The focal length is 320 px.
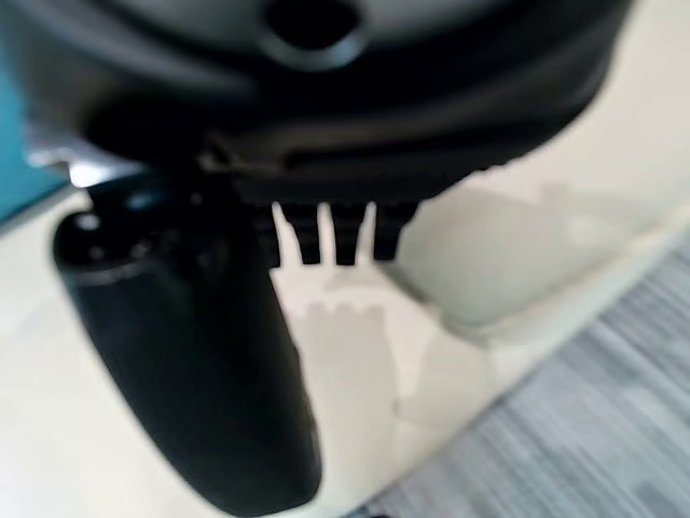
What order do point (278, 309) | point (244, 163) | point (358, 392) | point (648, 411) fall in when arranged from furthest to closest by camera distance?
point (648, 411), point (358, 392), point (278, 309), point (244, 163)

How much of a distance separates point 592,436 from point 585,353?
0.427 feet

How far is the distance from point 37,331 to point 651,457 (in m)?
0.83

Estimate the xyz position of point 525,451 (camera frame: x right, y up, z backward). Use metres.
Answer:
(0.293, -0.293, -0.528)

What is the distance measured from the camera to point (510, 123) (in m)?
0.06

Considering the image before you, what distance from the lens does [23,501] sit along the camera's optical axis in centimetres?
27.9

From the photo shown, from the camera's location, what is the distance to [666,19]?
21.7 centimetres

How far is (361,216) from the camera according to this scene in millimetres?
116

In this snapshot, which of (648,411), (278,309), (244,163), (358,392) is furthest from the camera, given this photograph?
(648,411)

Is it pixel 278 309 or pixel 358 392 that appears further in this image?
pixel 358 392

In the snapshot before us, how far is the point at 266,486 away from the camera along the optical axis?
101 millimetres

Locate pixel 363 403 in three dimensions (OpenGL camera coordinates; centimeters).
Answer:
(1.5, -10.0, -24.5)

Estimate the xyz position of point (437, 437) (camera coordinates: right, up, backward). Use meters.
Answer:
(0.074, -0.132, -0.258)

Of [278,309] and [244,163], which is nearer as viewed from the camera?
[244,163]

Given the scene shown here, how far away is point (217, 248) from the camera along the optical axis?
0.07m

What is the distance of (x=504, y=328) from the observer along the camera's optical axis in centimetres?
23.2

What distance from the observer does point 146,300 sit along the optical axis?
63mm

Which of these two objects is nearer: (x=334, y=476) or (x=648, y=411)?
(x=334, y=476)

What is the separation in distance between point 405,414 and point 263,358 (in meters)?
0.20

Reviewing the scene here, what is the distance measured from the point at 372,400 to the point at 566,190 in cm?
19.8

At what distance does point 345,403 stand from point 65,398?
0.897 ft

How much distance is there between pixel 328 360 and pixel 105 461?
0.683 feet

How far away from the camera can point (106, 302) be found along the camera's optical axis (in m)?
0.06
